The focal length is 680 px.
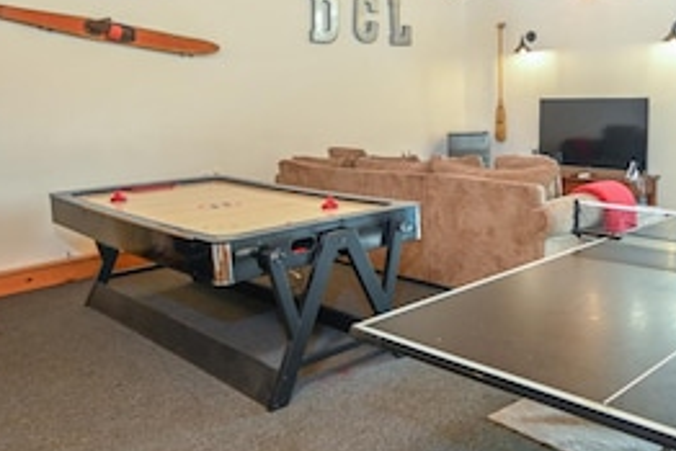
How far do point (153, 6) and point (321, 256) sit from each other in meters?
3.15

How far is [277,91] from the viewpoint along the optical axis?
6.08 meters

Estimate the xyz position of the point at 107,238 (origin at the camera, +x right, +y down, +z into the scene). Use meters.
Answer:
(-1.10, 0.05, 3.50)

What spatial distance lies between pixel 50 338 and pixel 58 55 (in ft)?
6.94

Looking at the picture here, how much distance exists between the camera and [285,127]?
20.3 ft

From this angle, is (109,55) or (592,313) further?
(109,55)

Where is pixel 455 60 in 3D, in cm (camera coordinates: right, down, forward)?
(140, -193, 763)

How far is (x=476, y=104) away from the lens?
7.73 m

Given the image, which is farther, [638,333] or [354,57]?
[354,57]

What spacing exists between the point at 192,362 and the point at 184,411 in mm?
510

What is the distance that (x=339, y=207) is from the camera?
353 cm

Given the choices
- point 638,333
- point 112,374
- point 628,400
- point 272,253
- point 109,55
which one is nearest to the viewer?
point 628,400

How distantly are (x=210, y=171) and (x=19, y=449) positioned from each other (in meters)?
3.29

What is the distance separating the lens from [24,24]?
4822 mm

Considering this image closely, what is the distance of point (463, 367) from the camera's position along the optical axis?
4.96ft

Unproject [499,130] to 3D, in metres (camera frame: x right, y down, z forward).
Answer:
(1.87, -1.10, 7.46)

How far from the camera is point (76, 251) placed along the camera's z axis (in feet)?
17.2

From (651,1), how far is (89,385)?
5.68m

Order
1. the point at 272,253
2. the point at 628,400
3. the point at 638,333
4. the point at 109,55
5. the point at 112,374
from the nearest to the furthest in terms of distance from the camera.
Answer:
the point at 628,400, the point at 638,333, the point at 272,253, the point at 112,374, the point at 109,55

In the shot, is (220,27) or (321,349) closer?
(321,349)

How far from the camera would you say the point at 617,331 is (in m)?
1.66

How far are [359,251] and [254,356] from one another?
30.0 inches

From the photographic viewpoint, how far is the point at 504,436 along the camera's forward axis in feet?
8.50
